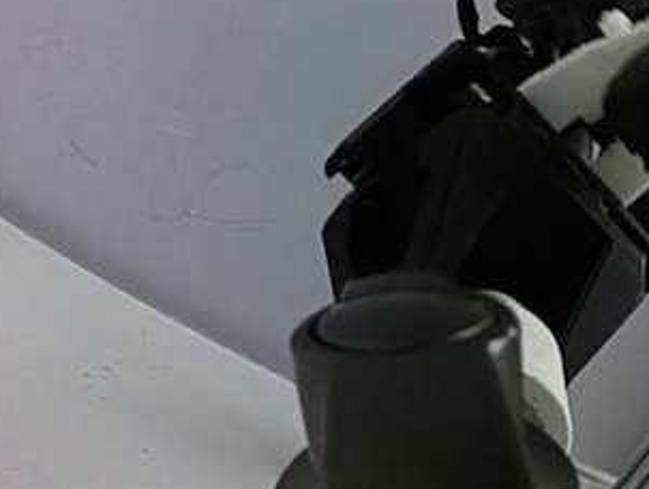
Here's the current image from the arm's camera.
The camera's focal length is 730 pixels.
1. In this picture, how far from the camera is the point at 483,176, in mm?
185
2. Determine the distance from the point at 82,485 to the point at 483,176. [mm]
485
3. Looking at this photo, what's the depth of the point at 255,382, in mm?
774
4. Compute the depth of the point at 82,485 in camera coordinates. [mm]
550
